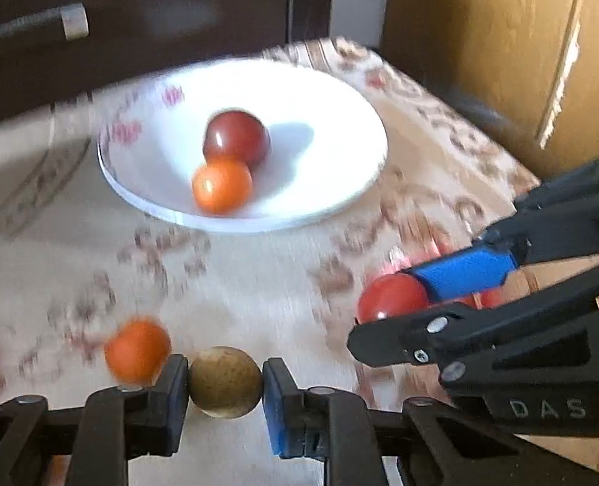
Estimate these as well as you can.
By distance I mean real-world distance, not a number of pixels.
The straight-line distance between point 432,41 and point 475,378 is 902mm.
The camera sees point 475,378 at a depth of 105mm.
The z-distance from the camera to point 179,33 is 351mm.
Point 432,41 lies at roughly 856mm from the camera.
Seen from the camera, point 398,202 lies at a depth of 300mm.
